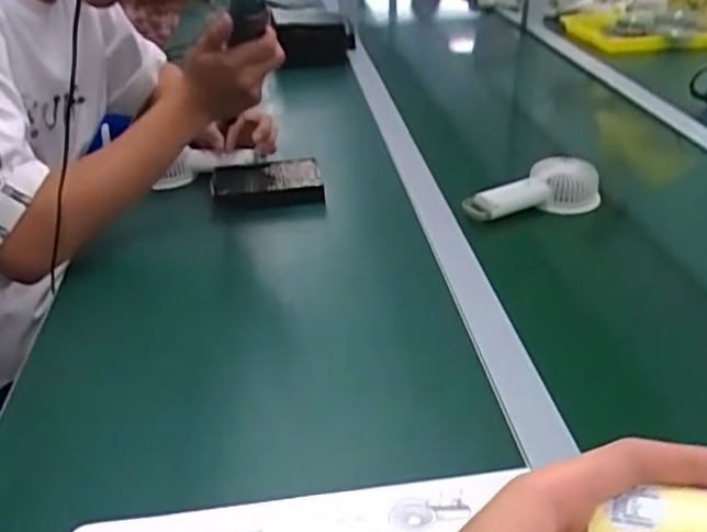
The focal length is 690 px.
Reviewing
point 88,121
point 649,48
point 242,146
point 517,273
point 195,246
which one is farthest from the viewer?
point 517,273

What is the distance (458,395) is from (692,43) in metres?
0.801

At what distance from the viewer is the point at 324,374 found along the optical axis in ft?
3.176

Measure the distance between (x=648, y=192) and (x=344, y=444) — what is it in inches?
34.67

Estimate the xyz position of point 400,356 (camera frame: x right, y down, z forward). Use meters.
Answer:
(0.065, 0.126, 0.957)

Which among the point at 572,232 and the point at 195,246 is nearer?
the point at 195,246

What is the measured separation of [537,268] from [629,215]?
0.267 m

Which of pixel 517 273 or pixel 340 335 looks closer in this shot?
pixel 340 335

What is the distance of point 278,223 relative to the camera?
0.833 m

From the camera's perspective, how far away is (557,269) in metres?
1.705

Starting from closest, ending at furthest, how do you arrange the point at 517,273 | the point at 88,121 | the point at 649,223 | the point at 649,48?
the point at 88,121 < the point at 649,48 < the point at 649,223 < the point at 517,273

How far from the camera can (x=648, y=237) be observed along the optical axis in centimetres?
157.5

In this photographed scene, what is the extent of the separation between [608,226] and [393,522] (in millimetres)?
1307

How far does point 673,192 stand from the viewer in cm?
142.3

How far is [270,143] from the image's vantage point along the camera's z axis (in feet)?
3.101

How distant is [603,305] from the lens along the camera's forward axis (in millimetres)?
1777

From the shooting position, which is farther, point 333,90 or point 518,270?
point 518,270

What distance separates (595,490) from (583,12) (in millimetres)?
1323

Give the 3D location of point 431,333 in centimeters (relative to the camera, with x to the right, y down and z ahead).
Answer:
(10.8, 9.3, 95.2)

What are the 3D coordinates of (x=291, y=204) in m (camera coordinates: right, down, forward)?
(-0.076, -0.075, 0.848)

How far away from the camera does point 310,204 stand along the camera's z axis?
849mm

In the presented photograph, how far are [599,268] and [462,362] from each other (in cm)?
84.9

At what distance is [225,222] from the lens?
33.39 inches
